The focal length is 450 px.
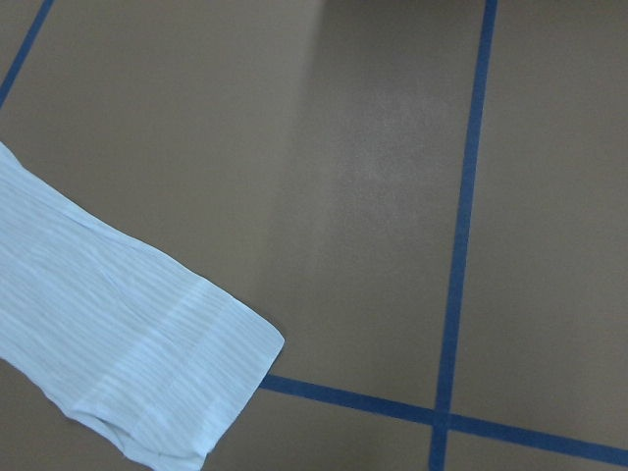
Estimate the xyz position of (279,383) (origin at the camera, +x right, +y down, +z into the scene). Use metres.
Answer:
(-0.024, 0.100, 0.305)

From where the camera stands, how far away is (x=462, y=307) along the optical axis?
31.3 cm

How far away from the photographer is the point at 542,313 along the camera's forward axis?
1.014 feet

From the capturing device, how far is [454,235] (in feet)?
1.082

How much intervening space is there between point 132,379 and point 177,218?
11.8cm

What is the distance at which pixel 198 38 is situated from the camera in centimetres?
39.9

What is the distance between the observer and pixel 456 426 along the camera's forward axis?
0.953 ft

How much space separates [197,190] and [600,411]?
0.317 meters

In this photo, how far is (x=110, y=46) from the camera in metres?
0.402

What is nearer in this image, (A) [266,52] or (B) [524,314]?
(B) [524,314]

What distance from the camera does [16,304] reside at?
33.0 cm

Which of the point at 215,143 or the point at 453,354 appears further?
the point at 215,143

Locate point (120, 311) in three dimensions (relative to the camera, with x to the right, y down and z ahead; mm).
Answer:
(-140, 56, 325)

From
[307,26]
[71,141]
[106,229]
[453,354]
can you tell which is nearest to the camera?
[453,354]

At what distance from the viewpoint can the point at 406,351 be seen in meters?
0.306

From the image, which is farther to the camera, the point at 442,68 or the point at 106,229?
the point at 442,68

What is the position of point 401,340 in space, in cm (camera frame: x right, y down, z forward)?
(5.9, 7.2, 30.8)

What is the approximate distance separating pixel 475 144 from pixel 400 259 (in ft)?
0.363

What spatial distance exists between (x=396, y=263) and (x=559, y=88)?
19.8 centimetres

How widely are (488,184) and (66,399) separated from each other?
1.098 feet

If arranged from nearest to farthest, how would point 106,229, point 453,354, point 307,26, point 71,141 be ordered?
point 453,354 → point 106,229 → point 71,141 → point 307,26

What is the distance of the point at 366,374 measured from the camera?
0.993ft

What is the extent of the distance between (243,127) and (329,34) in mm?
113
